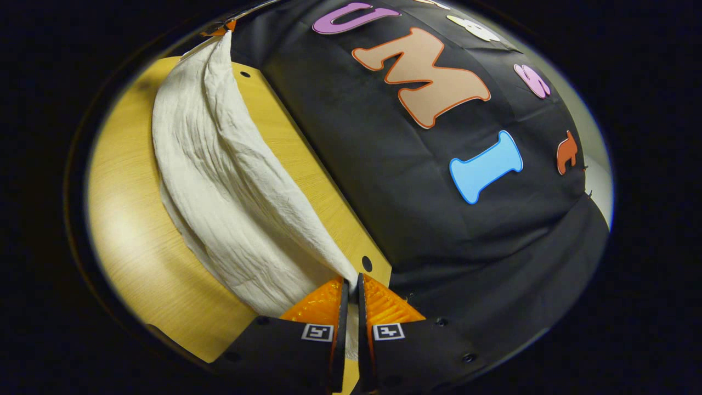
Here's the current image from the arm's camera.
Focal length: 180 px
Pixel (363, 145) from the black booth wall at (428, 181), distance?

The Euclidean distance from pixel (363, 145) to the black booth wall at (428, 181) measures 230 mm.

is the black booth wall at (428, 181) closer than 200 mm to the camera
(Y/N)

N

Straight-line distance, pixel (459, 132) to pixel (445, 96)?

The Euclidean distance from pixel (459, 132) to pixel (445, 96) measures 132 mm.

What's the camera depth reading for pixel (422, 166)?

The z-distance from the camera to pixel (422, 166) is 479 mm.

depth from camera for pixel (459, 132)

The camera sees pixel (459, 132) at a depth of 409 mm.

